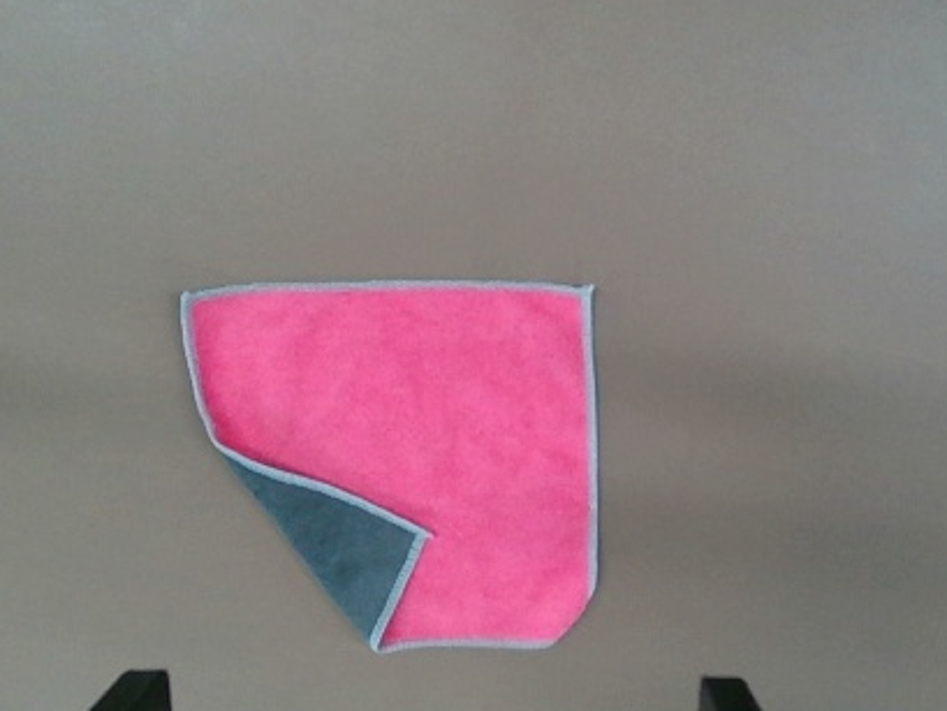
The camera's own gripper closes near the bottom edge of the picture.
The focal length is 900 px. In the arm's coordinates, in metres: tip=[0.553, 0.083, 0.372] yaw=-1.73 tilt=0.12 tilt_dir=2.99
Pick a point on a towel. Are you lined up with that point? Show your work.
Towel: at (429, 424)
Going straight down, the gripper lands at: (477, 324)
Offset right in the image: about -0.031 m
Offset up in the image: about -0.062 m
Image right, in the arm's axes = (cos(yaw), sin(yaw)) = (cos(-1.73), sin(-1.73)) = (-0.159, -0.987)
Image up, in the arm's axes = (-sin(yaw), cos(yaw)) = (0.987, -0.159)
Move = offset right * image right + offset up * image up = -0.031 * (-0.159, -0.987) + (-0.062) * (0.987, -0.159) = (-0.056, 0.040) m
Goal = tip + move = (0.553, 0.083) + (-0.056, 0.040) = (0.497, 0.123) m
Distance to move = sqrt((-0.056)^2 + 0.040^2) = 0.069 m
Lined up (within 0.02 m)? 0.069 >= 0.02, so no
